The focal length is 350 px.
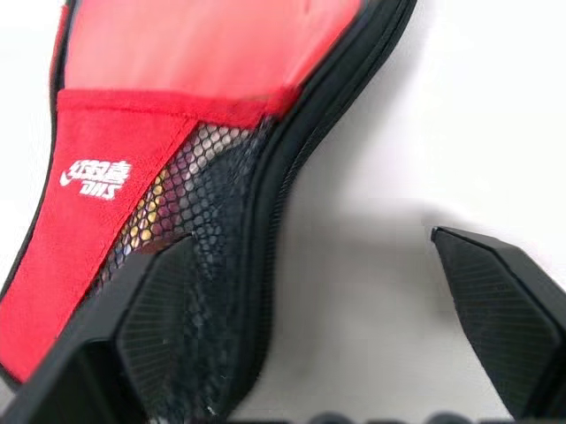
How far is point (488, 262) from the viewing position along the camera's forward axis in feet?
0.251

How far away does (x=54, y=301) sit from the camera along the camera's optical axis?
141mm

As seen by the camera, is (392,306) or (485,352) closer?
(485,352)

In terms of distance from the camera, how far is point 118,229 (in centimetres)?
13.4

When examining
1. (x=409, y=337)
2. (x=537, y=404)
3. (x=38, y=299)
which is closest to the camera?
(x=537, y=404)

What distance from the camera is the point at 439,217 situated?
115mm

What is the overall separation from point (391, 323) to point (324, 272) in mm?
27

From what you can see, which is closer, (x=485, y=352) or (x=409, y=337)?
(x=485, y=352)

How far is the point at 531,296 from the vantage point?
6.4 centimetres

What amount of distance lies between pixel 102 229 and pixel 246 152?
0.218 ft

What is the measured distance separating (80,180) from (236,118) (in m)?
0.075

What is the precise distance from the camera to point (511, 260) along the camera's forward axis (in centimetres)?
7.3

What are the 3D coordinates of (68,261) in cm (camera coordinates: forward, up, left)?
(14.1, -2.0, 8.5)

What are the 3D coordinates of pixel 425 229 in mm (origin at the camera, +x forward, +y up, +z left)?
(116, -6, -48)

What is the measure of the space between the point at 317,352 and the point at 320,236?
3.9 cm

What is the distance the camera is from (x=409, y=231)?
0.384 ft

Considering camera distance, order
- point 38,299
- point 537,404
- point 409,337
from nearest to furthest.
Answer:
point 537,404 < point 409,337 < point 38,299

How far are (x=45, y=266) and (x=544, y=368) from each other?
0.169 meters

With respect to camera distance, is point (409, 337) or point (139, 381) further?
point (409, 337)

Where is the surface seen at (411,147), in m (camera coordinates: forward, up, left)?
(0.123, 0.022, -0.046)

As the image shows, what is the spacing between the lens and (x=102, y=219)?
0.138 m

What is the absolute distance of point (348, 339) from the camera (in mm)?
115

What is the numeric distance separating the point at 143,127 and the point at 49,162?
0.214ft
